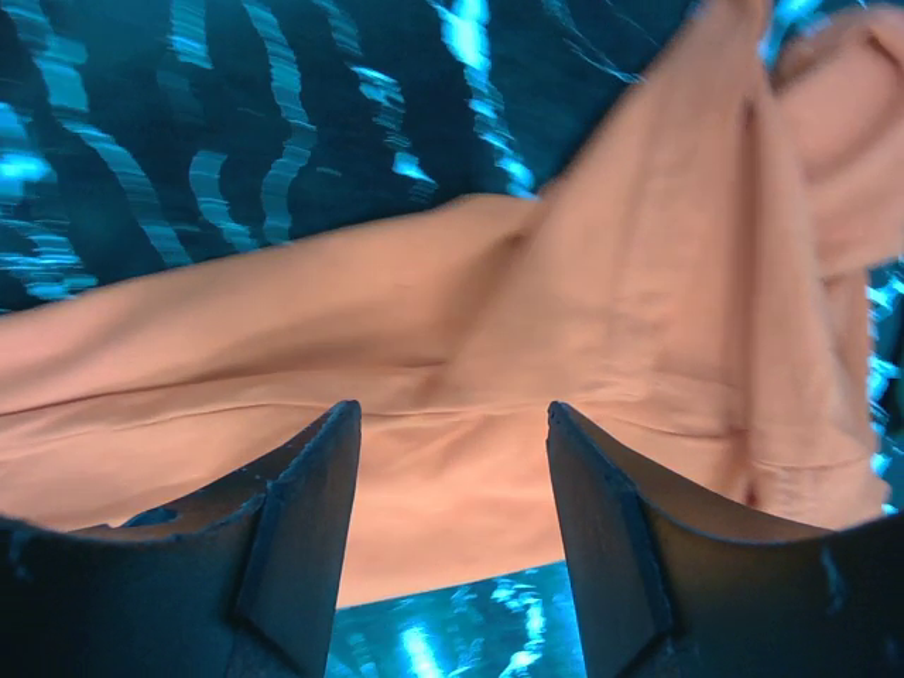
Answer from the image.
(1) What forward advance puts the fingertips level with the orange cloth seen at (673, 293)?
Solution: Approx. 61mm.
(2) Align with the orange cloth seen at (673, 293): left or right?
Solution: I'm going with right.
